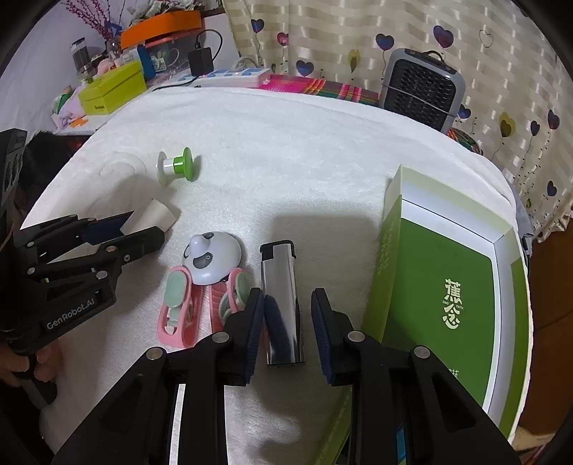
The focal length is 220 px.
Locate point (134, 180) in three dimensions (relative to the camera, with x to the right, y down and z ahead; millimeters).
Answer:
(-166, -66, 194)

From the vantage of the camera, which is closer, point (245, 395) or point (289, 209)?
point (245, 395)

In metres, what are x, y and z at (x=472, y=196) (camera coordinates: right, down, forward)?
(0.223, -0.052, 0.187)

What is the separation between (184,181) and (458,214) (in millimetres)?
260

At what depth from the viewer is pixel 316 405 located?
9.9 cm

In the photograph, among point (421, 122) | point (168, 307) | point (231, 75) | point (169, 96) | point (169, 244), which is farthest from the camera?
point (231, 75)

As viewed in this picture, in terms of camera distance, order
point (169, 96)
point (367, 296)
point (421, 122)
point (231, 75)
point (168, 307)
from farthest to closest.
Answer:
1. point (231, 75)
2. point (169, 96)
3. point (421, 122)
4. point (367, 296)
5. point (168, 307)

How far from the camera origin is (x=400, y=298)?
5.16 inches

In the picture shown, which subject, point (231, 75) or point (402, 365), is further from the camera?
point (231, 75)

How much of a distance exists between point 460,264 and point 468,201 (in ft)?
0.184

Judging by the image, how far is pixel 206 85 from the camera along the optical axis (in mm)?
348

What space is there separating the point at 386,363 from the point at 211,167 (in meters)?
0.209

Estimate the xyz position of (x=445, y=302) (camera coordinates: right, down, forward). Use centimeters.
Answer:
(12.0, 4.7, 12.8)

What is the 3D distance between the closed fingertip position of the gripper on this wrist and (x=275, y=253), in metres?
0.030

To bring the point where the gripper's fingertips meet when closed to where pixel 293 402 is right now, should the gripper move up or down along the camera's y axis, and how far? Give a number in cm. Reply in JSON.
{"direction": "down", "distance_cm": 5.7}

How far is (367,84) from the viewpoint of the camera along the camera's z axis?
0.437 metres

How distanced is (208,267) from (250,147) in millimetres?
144

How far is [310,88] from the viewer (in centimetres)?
34.9

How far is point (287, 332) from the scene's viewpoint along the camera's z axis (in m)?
0.114

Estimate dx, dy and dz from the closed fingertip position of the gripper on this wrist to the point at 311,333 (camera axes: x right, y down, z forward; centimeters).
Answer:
(1.4, 2.0, -0.6)

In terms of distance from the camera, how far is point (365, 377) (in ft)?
0.184

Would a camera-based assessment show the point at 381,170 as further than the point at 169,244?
Yes

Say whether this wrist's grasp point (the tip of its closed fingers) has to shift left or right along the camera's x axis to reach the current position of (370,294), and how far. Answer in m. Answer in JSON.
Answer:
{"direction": "right", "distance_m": 0.055}

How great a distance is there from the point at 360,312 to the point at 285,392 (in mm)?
68

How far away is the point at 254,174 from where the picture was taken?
0.634 ft

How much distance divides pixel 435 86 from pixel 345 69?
356mm

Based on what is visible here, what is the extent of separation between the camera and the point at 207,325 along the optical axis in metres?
0.120
